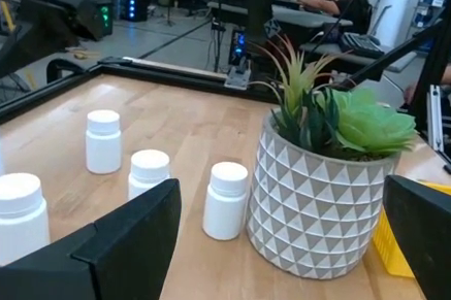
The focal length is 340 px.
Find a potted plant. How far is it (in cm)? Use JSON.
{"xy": [334, 136], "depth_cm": 26.5}
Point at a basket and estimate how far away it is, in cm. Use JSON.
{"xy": [396, 266], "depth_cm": 32.9}
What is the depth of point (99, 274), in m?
0.061
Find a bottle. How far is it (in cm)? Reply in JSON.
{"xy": [15, 213], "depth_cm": 24.7}
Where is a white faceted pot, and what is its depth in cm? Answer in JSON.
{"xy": [314, 209], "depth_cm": 27.8}
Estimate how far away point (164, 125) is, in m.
0.563
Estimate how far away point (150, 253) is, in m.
0.081
